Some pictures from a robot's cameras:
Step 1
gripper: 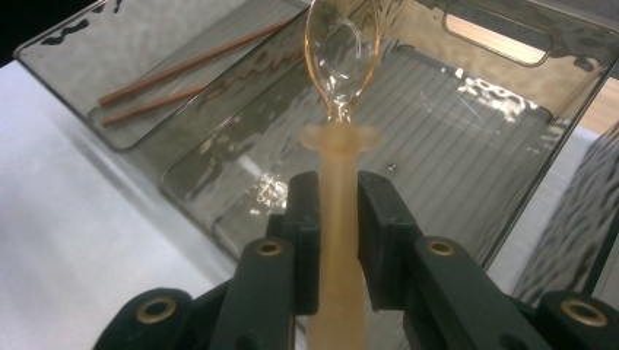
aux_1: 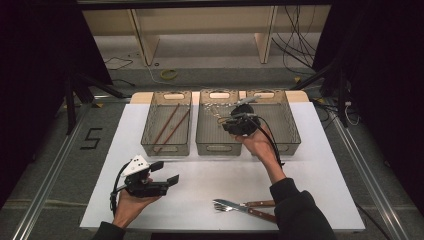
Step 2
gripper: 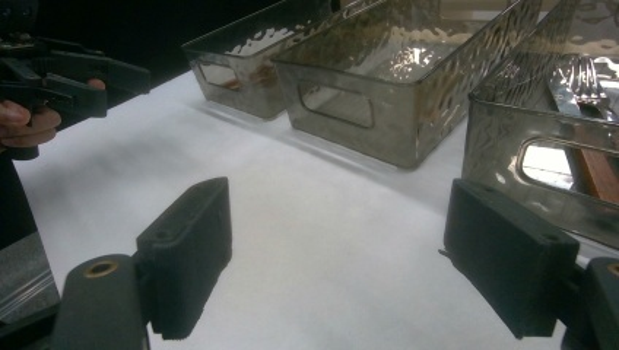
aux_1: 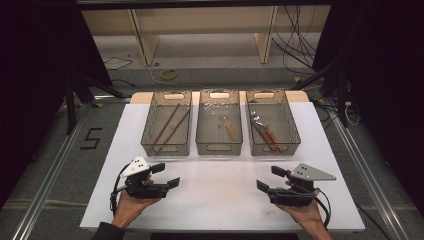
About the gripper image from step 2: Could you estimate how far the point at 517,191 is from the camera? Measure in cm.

around 19.4 centimetres

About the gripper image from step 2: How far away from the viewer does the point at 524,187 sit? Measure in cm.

around 18.9 centimetres

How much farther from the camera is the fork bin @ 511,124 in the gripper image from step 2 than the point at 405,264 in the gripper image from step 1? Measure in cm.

10.1 centimetres

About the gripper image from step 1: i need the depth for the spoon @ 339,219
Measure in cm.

around 8.4 centimetres

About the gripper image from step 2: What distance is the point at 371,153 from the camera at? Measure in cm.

around 27.3 centimetres

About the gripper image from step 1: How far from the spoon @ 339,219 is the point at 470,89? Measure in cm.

around 25.6 centimetres

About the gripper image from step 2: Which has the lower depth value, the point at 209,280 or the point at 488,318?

the point at 209,280

